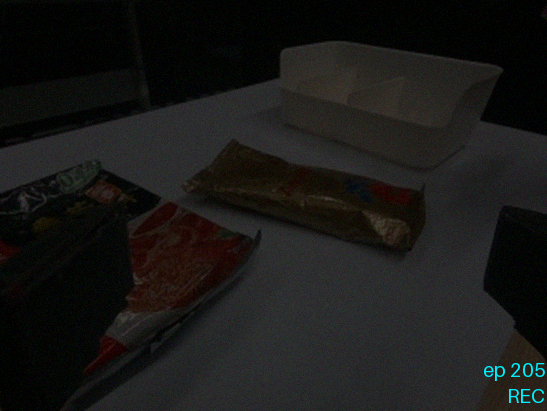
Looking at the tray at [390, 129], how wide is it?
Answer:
23.4 cm
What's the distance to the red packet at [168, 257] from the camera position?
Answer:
21.1 cm
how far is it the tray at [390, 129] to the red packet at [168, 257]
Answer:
27.6 cm
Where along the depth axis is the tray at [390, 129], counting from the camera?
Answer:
38.8 cm
